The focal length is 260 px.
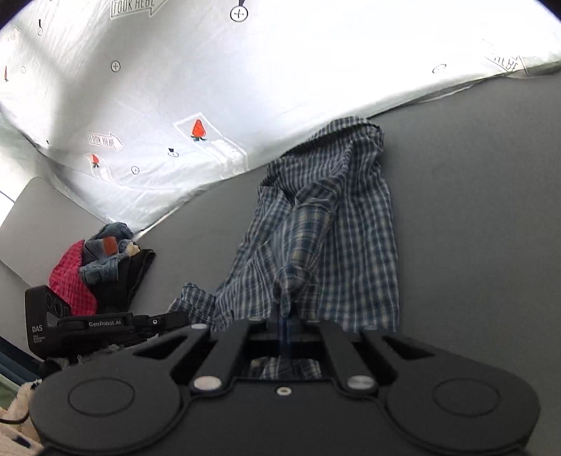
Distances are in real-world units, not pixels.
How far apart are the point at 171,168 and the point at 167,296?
356mm

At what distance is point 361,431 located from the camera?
3.9 centimetres

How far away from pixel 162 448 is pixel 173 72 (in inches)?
21.15

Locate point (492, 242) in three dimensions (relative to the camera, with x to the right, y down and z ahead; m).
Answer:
(0.190, -0.001, 0.185)

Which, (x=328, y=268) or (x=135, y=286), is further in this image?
(x=135, y=286)

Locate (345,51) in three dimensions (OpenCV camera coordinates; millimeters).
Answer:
(89, -292, 309)

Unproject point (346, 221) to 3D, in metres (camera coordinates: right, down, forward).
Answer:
(0.068, -0.026, 0.293)

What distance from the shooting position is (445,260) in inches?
8.22

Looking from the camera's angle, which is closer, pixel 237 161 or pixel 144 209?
pixel 237 161

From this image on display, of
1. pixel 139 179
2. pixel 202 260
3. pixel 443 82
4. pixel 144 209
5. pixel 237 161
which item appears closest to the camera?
pixel 443 82

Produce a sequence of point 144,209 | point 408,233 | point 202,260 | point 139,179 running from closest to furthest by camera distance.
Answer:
1. point 408,233
2. point 202,260
3. point 139,179
4. point 144,209

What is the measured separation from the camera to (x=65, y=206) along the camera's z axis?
74.3cm

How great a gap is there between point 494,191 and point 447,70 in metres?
0.248

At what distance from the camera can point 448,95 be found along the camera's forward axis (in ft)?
1.095

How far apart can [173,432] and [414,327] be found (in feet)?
0.675

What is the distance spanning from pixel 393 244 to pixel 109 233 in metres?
0.746

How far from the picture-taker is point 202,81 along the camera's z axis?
0.391 m

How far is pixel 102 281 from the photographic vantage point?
21.38 inches

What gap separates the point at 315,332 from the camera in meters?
0.095

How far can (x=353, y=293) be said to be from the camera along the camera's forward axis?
23.5 centimetres

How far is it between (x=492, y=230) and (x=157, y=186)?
0.813 m

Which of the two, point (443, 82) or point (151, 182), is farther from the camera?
point (151, 182)

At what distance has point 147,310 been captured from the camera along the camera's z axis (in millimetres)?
503
